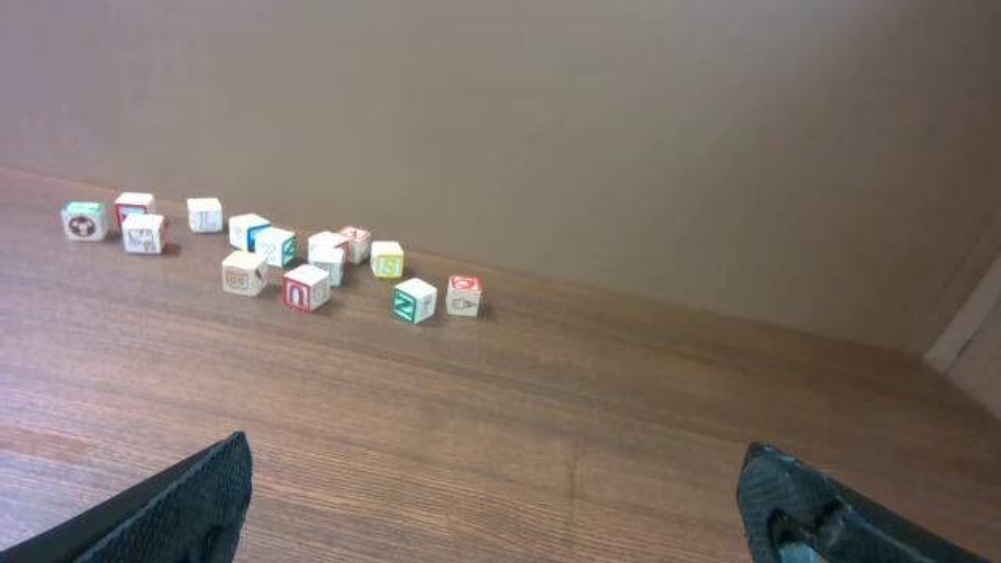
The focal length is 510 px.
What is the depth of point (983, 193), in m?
0.551
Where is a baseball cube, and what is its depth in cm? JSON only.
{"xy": [85, 218], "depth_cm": 49.2}
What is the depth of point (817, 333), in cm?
63.0
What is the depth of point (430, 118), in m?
0.563
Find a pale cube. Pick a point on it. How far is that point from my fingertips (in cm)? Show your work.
Where the fingertips would meet: at (494, 466), depth ≈ 9.5 cm
Pale cube: at (307, 280), depth ≈ 45.3 cm
Forward = object depth − fingertip depth = 45.3 − 9.5 = 35.8 cm
Right of the fingertips ≈ -16.8 cm
Down from the fingertips ≈ -3.4 cm
Distance = √(forward² + right² + down²) = √(35.8² + (-16.8)² + (-3.4)²) = 39.7 cm
